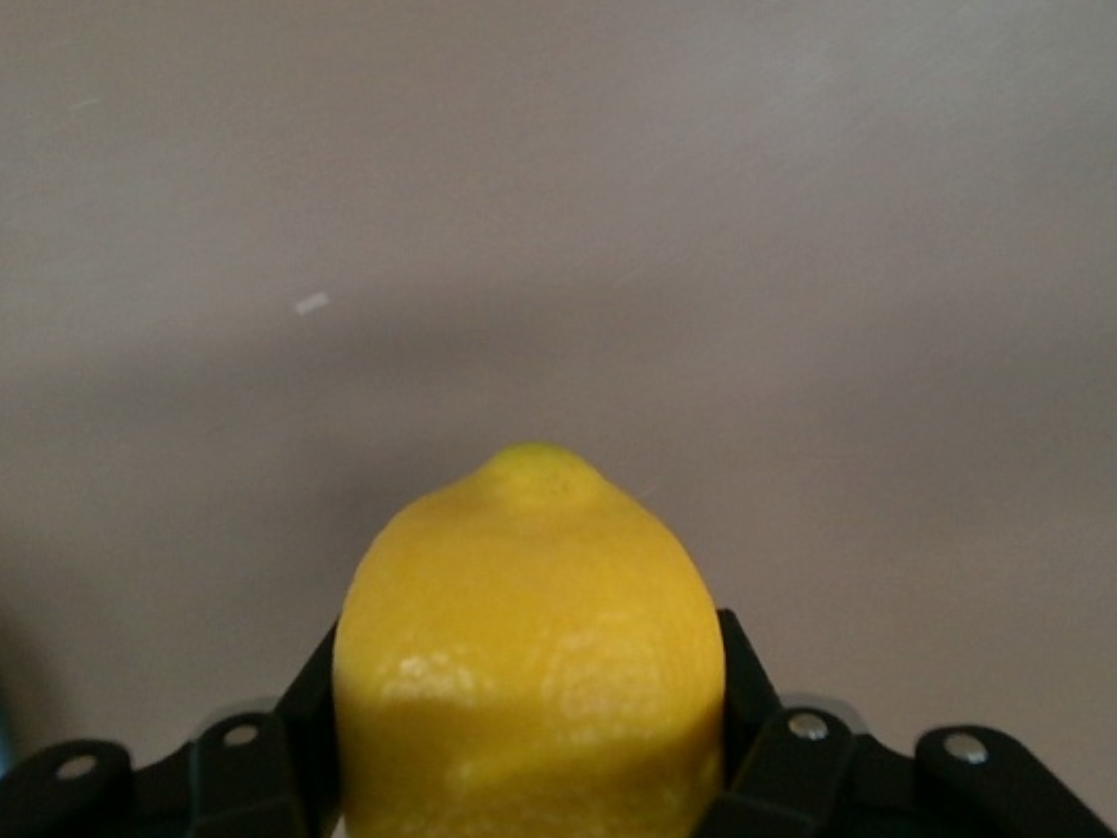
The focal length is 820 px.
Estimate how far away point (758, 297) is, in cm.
29.8
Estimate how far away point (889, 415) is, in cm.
30.4
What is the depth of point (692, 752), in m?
0.112
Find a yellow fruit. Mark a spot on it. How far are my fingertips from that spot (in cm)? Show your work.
Where the fingertips would meet: at (539, 642), depth ≈ 16.4 cm
Yellow fruit: at (529, 652), depth ≈ 10.8 cm
Forward = object depth − fingertip depth = 10.8 − 16.4 = -5.6 cm
Right of the fingertips ≈ 0.2 cm
Down from the fingertips ≈ -1.9 cm
Distance = √(forward² + right² + down²) = √((-5.6)² + 0.2² + (-1.9)²) = 5.9 cm
